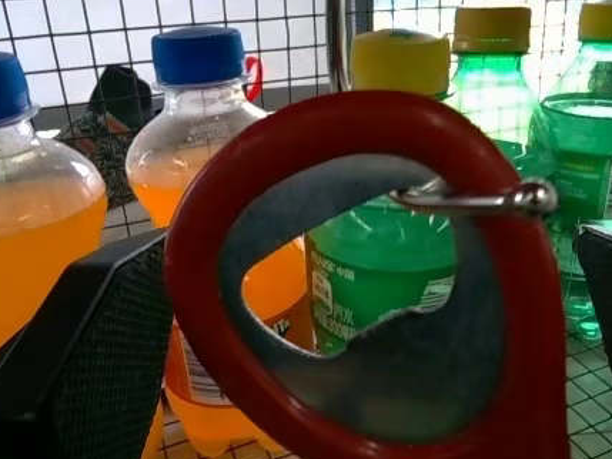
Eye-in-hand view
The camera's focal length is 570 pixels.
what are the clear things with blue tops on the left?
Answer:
they're bottles of an orange-colored drink.
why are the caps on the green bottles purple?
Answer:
they're not purple, they're yellow
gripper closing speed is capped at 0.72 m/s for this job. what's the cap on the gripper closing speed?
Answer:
the gripper closing speed is capped at 0.72 m/s.
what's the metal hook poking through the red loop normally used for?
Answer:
hanging things up
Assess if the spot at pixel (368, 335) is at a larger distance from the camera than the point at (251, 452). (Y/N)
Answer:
N
